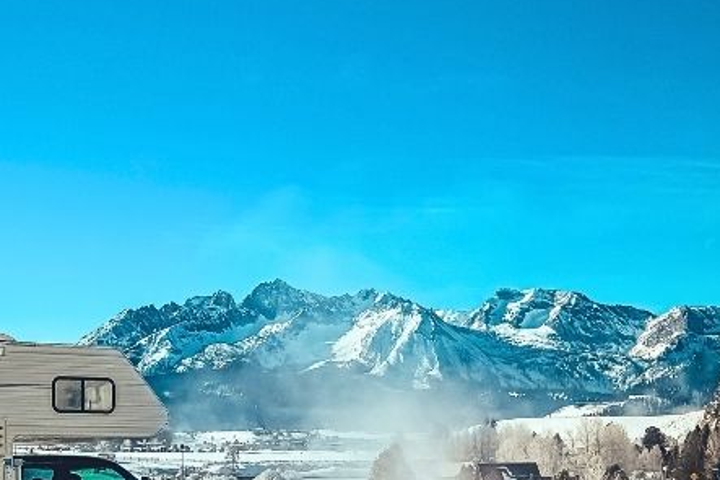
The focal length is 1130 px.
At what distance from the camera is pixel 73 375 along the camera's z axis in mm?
13305

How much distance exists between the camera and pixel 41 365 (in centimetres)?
1309

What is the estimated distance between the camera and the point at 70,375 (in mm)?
13280

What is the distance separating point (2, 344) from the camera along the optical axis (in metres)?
12.9

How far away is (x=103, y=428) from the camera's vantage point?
1332cm

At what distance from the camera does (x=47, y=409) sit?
512 inches
